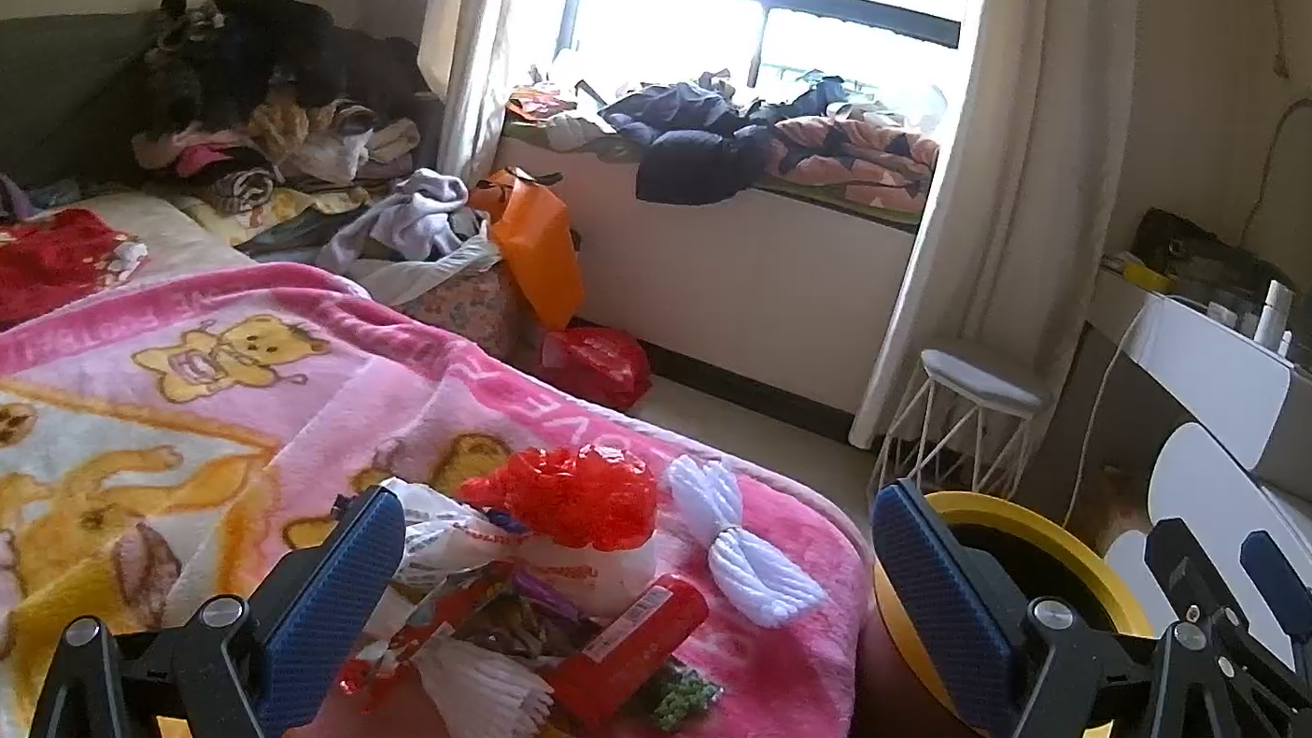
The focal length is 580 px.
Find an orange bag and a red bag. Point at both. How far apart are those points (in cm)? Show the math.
Orange bag: at (529, 217), depth: about 154.6 cm
Red bag: at (597, 364), depth: about 159.2 cm
Gap in the image plane: about 44.6 cm
Depth gap = 159.2 - 154.6 = 4.6 cm
Total distance = sqrt(gap in the image plane^2 + depth gap^2) = sqrt(44.6^2 + 4.6^2) = 44.8 cm
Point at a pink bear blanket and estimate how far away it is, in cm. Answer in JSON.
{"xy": [281, 377], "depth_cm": 47.9}
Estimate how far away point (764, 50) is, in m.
2.091
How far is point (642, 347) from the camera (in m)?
1.839
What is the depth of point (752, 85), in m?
2.145
